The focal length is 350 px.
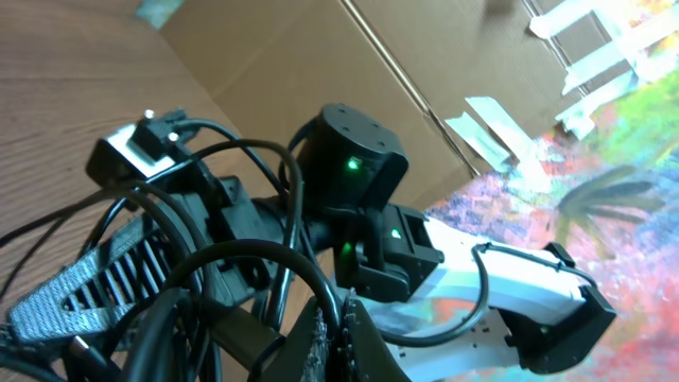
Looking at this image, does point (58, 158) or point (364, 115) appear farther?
point (58, 158)

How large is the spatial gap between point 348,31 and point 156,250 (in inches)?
31.03

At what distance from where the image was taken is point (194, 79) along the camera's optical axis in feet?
2.95

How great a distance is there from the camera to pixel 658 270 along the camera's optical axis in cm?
86.9

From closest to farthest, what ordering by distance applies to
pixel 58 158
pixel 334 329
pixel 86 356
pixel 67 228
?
pixel 334 329
pixel 86 356
pixel 67 228
pixel 58 158

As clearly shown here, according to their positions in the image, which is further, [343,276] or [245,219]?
[343,276]

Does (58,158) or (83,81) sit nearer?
(58,158)

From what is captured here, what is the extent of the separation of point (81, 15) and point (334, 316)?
2.814 ft

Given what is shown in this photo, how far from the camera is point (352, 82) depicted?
2.824ft

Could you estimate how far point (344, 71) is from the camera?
85.5 cm

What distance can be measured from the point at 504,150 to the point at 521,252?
58.6cm

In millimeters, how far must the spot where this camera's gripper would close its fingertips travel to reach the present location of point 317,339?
28

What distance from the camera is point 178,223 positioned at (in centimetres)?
16.5

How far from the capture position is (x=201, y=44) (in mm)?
889

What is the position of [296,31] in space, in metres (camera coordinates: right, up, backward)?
(-0.108, 0.391, -0.840)

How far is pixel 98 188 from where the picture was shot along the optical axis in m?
0.48

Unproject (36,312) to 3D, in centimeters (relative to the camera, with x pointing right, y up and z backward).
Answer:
(-11.1, -4.4, -12.5)

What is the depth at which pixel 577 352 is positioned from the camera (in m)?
0.35

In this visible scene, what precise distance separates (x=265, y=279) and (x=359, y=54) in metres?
0.77

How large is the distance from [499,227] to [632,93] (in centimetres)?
42.3

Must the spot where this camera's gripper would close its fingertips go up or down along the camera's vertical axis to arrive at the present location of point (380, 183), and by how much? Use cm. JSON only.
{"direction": "up", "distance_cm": 4.0}

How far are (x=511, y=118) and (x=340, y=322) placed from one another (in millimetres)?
886

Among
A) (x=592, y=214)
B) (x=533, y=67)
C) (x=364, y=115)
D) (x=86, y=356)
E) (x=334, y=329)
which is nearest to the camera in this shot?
(x=334, y=329)

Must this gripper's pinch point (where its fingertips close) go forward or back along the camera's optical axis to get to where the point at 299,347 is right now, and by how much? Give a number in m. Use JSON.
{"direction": "back", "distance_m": 0.031}

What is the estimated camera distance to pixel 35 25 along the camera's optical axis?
56.0cm

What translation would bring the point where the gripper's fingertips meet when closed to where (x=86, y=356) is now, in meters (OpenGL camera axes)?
(-0.097, -0.029, -0.036)

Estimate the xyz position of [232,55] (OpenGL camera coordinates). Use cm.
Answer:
(-27.7, 34.9, -88.3)
